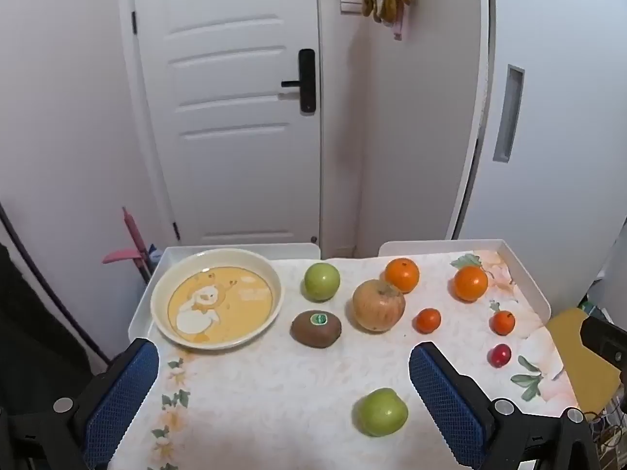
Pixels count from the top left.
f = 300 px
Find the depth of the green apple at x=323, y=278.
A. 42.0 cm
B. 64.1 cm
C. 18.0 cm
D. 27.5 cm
A
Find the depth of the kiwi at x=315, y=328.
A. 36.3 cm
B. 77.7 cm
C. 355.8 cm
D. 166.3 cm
A
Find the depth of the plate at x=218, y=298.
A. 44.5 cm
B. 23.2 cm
A
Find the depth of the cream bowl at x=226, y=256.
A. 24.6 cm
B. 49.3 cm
B
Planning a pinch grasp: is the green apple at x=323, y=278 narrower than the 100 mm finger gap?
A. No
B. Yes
B
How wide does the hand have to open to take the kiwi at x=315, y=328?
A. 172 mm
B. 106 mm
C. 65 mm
C
